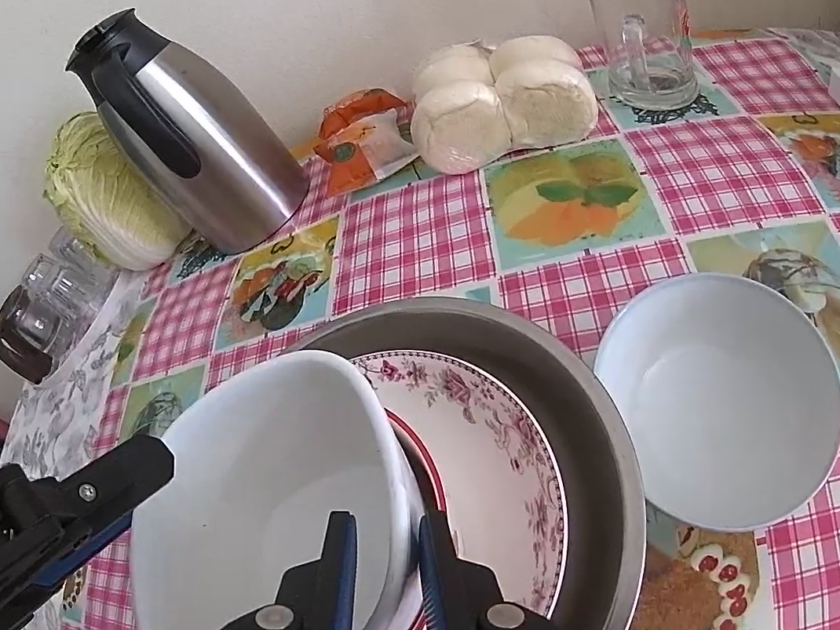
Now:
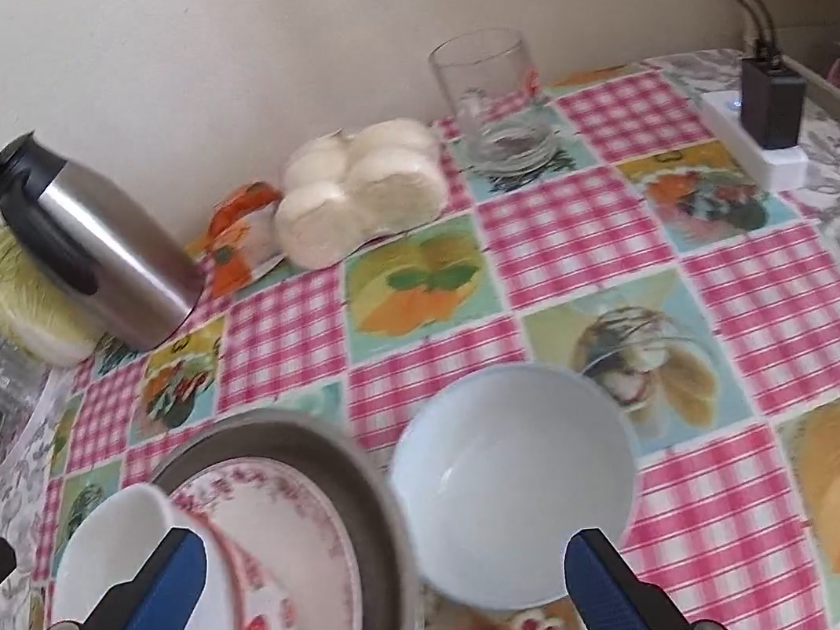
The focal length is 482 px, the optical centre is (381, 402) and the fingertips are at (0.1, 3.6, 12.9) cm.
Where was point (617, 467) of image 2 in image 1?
[825, 394]
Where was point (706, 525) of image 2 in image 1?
out of view
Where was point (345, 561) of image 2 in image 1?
[539, 471]
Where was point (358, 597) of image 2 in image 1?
[561, 511]
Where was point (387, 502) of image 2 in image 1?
[601, 400]
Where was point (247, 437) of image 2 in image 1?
[405, 326]
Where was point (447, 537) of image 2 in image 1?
[646, 447]
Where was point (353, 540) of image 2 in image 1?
[552, 446]
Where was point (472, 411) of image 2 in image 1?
[670, 319]
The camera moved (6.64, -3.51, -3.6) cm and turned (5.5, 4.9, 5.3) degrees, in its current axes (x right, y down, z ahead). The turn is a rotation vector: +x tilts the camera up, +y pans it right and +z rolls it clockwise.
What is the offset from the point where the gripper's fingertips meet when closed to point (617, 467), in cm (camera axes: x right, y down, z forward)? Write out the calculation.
In image 1: (825, 394)
Lens distortion: too large to triangulate
Depth ≈ 18.9 cm
Right of the camera ≈ 10.2 cm
Down from the camera ≈ 2.8 cm
From the fingertips = (right, down, depth) - fingertips = (10.2, 2.8, 18.9) - (0.1, 3.6, 12.9) = (10.1, -0.8, 6.0) cm
If I closed now, would that point be between the fingertips? no
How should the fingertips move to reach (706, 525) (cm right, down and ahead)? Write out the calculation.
In image 1: out of view, so can't triangulate
Depth ≈ 19.6 cm
Right of the camera ≈ 16.3 cm
Down from the camera ≈ 6.2 cm
From the fingertips = (right, down, depth) - fingertips = (16.3, 6.2, 19.6) - (0.1, 3.6, 12.9) = (16.2, 2.6, 6.7) cm
If I closed now, would that point be between the fingertips? no
